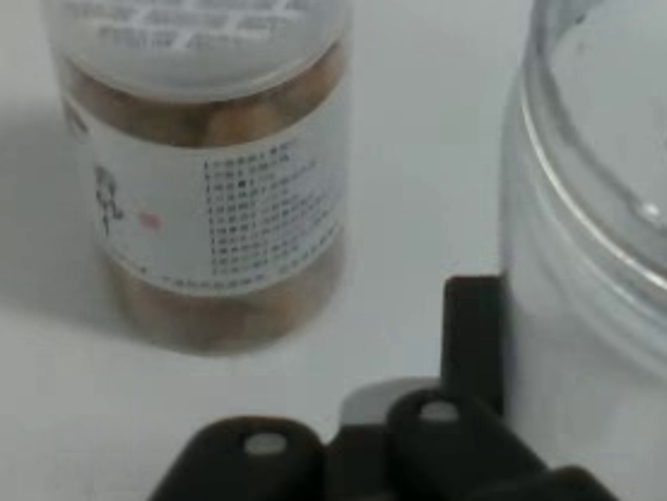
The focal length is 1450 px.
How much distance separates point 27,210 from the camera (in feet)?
1.307

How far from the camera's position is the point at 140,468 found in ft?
1.174

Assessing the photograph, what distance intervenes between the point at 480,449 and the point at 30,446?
0.790ft

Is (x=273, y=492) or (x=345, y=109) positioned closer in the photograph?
(x=273, y=492)

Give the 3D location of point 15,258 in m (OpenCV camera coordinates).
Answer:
(-0.082, 0.002, 0.390)

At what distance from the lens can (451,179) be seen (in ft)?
1.331

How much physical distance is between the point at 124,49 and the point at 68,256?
12.2 centimetres

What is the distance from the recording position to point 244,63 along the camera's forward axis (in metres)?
0.284

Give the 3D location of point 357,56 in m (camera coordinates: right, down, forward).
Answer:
(0.007, -0.057, 0.429)

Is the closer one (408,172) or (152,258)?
(152,258)

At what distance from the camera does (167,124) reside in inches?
11.63

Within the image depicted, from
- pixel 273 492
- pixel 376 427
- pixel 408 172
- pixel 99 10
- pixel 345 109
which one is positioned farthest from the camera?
pixel 408 172

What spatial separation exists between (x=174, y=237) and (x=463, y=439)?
196mm

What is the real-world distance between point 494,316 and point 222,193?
145 millimetres

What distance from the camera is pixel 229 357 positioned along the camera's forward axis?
0.374 metres

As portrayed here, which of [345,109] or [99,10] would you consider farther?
[345,109]

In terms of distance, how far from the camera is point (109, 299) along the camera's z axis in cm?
38.3

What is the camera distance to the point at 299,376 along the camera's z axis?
0.372 m

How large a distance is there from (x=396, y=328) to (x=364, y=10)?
0.362 feet

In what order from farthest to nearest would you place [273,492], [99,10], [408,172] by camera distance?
[408,172] > [99,10] > [273,492]

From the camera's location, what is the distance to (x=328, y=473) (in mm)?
147

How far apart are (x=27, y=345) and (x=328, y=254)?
0.260 ft

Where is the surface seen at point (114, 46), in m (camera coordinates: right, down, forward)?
(-0.041, -0.039, 0.280)
